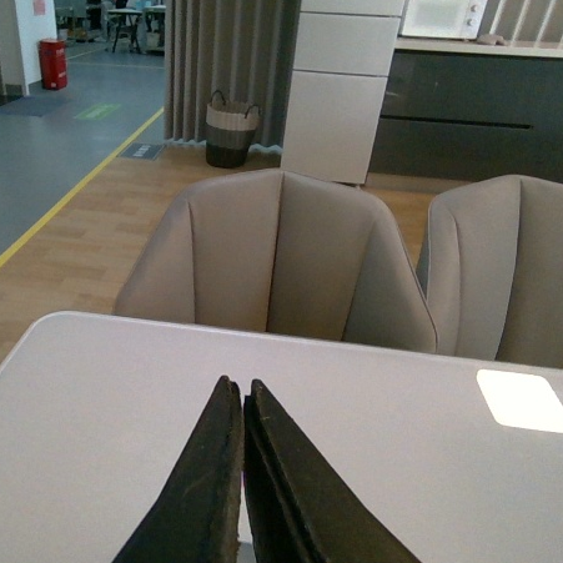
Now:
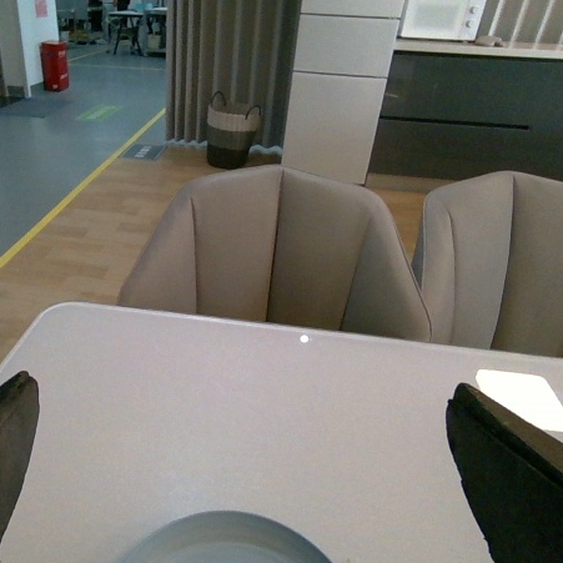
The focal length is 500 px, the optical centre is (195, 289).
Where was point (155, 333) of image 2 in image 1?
[152, 344]
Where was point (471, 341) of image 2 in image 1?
[476, 351]
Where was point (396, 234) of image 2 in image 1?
[400, 240]
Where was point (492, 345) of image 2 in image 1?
[498, 355]
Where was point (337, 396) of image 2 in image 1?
[340, 411]
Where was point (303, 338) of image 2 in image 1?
[305, 349]
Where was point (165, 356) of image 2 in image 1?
[162, 368]
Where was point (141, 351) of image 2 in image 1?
[138, 363]
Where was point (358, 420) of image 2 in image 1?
[362, 437]
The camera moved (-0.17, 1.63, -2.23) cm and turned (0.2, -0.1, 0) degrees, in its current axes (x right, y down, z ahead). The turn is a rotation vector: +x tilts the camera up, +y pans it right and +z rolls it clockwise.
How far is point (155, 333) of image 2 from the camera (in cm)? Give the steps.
Match in image 1: (152, 344)
Lens distortion: small
Corrected for the turn = (152, 344) rotated by (-0.2, 0.1, 0) degrees = (153, 346)
Shift in y = 346 - 333 = 13 px
Pixels from centre = 346 - 289 = 57 px
Depth = (focal length * move down - pixels from centre * move ahead) / shift = (500 * 1.63 - 57 * (-2.23)) / 13 = (815 - (-127.11)) / 13 = 942.11 / 13 = 72.5 cm
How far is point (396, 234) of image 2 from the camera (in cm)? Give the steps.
Match in image 1: (400, 240)
Lens distortion: small
Corrected for the turn = (400, 240) rotated by (-0.2, 0.1, 0) degrees = (401, 242)
Shift in y = 242 - 234 = 8 px, too small to triangulate
Depth by eye: about 78.6 cm
